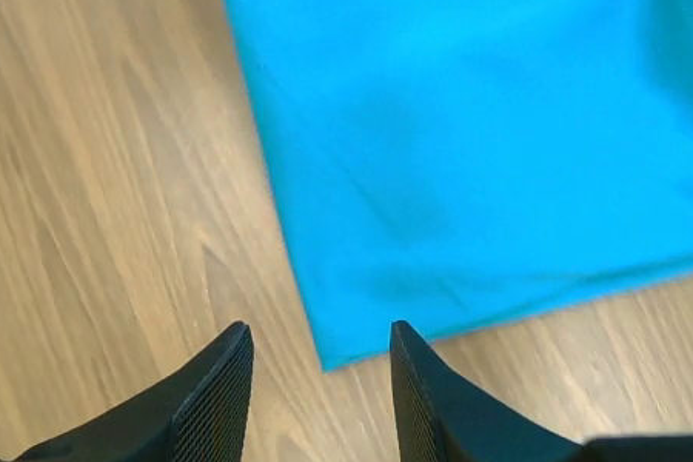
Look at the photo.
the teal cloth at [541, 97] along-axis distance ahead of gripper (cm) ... 12.5
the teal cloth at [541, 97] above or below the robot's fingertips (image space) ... above
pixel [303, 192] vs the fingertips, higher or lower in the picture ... higher
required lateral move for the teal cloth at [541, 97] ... right
